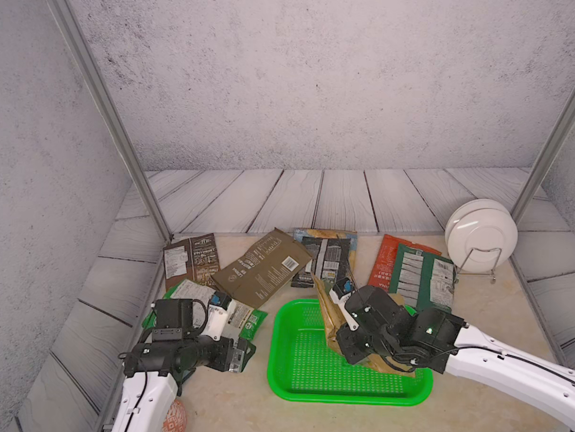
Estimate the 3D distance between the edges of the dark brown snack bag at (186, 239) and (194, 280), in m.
0.179
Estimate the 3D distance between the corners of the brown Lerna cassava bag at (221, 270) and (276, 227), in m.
0.230
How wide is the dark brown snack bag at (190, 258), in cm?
17.2
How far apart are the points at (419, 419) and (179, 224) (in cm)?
96.5
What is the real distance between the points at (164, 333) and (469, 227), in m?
0.834
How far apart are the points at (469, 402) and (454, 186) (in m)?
0.633
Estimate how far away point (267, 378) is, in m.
0.815
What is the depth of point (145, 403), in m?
0.481
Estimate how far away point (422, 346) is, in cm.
49.6
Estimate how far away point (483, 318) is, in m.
1.031
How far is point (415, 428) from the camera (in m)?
0.826
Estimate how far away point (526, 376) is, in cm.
45.0
